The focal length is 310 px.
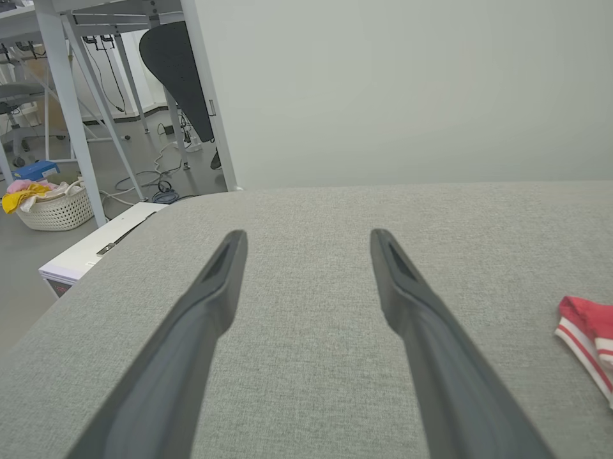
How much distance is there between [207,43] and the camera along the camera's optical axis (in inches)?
23.76

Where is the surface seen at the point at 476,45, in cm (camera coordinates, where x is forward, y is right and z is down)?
(53.2, 29.8, -32.3)

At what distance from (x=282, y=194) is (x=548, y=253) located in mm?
329

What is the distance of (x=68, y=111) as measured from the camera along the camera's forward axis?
894 millimetres

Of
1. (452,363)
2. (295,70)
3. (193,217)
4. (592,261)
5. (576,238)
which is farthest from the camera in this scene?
(295,70)

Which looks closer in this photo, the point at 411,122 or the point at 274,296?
the point at 274,296

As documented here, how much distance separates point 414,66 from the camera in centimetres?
56.9

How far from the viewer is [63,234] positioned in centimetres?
127.3

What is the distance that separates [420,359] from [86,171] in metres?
1.222

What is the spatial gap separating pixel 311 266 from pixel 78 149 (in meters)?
1.029

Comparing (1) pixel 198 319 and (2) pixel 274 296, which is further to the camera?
(2) pixel 274 296

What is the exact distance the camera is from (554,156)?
0.619 m

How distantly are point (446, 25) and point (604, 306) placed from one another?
0.508 meters

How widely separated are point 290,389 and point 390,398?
0.067m

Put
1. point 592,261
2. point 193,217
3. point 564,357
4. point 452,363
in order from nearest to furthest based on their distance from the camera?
point 452,363, point 564,357, point 592,261, point 193,217

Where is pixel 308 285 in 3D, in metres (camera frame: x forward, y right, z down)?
(0.291, 0.002, 0.052)

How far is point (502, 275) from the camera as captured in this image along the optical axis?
273 mm

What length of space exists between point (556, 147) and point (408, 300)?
2.386 feet

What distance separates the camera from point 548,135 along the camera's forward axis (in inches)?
23.59

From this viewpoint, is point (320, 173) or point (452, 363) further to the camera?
point (320, 173)

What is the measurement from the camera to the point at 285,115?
66.4 cm

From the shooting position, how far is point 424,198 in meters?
0.406

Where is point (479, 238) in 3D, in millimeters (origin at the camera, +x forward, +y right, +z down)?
(319, 176, 8)
